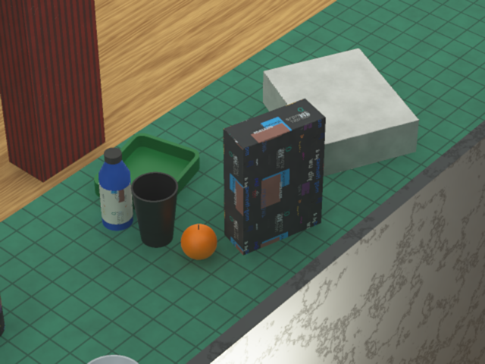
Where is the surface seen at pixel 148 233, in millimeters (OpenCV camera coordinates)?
(-158, 86, 2447)

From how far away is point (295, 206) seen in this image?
2456mm

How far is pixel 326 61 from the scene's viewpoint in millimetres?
2764

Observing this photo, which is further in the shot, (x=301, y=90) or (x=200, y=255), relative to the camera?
(x=301, y=90)

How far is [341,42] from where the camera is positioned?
2948 mm

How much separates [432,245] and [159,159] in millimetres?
880

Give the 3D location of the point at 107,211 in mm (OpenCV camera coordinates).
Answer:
(-231, 50, 2481)

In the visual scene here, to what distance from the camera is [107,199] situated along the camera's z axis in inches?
96.94

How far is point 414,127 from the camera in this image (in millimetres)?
2631

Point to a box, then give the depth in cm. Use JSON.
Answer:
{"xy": [273, 175], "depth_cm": 238.3}

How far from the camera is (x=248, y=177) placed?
2351 millimetres

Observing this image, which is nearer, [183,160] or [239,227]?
[239,227]

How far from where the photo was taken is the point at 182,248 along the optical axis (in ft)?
7.99

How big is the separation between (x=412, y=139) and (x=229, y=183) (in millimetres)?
420

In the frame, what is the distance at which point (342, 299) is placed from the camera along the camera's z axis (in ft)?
5.70

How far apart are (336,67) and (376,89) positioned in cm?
10.0

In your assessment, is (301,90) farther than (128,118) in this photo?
No

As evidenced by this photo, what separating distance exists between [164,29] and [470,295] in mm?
2643
